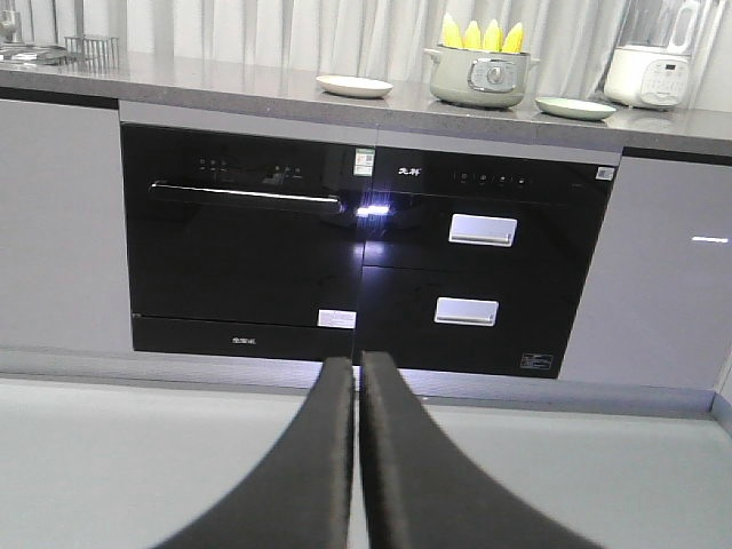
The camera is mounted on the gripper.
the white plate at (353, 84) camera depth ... 1.5 m
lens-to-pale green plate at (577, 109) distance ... 1.4 m
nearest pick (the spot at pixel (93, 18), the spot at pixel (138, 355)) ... the spot at pixel (138, 355)
